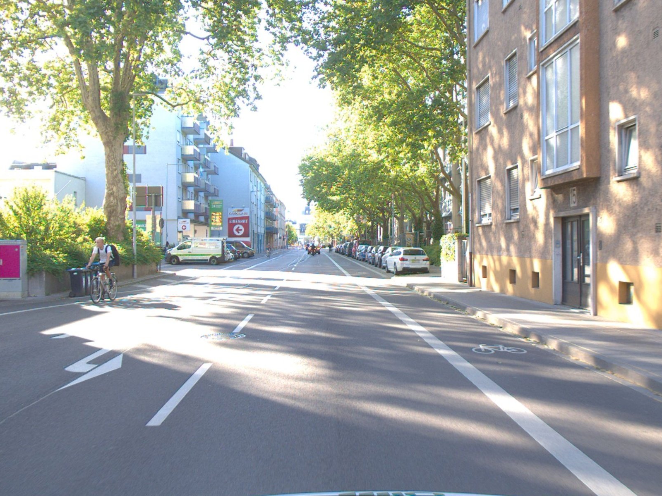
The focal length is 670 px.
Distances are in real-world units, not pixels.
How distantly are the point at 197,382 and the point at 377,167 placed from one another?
45130 mm

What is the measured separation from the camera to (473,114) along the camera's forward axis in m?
22.6

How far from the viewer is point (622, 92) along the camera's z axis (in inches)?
464

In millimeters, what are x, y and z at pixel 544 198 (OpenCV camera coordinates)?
(5136, -1143, 15910)

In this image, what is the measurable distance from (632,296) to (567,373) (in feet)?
15.6

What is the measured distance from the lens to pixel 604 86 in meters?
12.5

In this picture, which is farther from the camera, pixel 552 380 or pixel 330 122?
pixel 330 122

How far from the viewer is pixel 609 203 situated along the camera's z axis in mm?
12407

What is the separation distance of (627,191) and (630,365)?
196 inches

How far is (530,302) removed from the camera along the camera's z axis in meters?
15.2

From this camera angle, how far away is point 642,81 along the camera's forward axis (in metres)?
11.1

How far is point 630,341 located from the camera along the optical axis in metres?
9.12

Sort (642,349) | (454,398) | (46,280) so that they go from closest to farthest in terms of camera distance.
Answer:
(454,398)
(642,349)
(46,280)

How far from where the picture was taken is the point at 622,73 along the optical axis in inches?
463

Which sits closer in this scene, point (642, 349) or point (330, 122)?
point (642, 349)

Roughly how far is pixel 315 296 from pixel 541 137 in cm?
760

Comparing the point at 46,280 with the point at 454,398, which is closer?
the point at 454,398

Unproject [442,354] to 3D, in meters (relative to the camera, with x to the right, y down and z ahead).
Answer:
(1.52, 1.39, 9.06)

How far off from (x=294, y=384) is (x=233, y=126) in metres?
38.6

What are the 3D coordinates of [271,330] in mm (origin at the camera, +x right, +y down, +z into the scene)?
(-1029, 1354, 11553)

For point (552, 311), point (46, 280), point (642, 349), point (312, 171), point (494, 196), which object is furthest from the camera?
point (312, 171)

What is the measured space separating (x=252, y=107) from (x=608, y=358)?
34142mm

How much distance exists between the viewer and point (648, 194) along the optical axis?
10970mm
